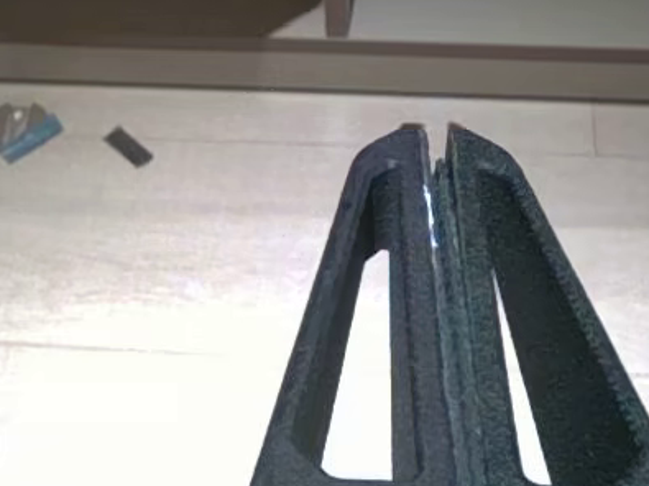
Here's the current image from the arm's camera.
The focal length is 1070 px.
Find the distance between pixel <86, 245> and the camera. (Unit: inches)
Approximately 34.4 in.

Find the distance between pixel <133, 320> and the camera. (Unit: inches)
Approximately 33.0 in.

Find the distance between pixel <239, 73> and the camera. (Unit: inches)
Approximately 36.3 in.

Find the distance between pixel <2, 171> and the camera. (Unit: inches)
Approximately 35.9 in.

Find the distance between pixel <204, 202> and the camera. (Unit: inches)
Approximately 35.0 in.

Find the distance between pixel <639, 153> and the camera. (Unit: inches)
Approximately 35.3 in.

